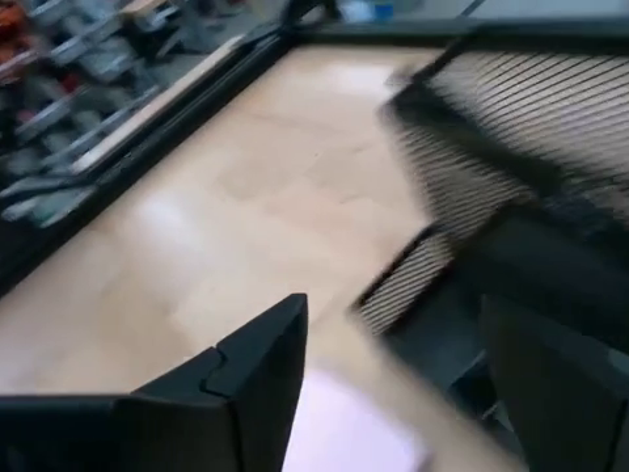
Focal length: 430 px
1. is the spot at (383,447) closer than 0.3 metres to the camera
Yes.
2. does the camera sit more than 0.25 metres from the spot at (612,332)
No.
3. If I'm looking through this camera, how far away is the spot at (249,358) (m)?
0.071
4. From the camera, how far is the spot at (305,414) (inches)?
7.7
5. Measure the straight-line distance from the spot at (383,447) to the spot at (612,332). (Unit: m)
0.097
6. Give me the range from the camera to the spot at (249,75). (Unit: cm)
49.3
